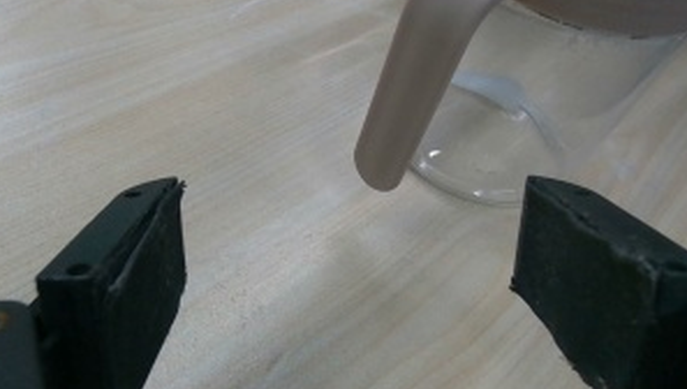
Give the 3D distance separating point 146,135 and point 560,15. [inches] roughly 5.5 in
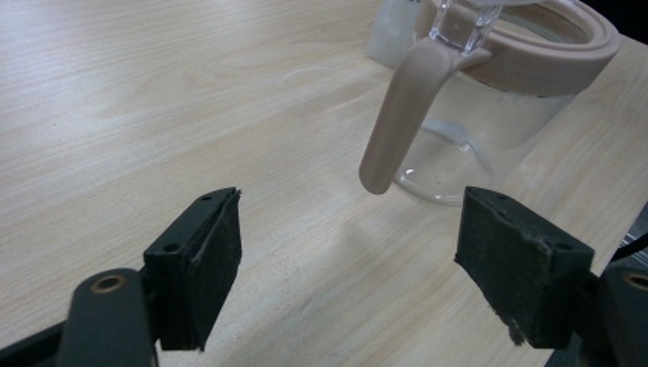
Give the 3D distance separating point 528,69 and point 427,349. [inches] roughly 4.6 in
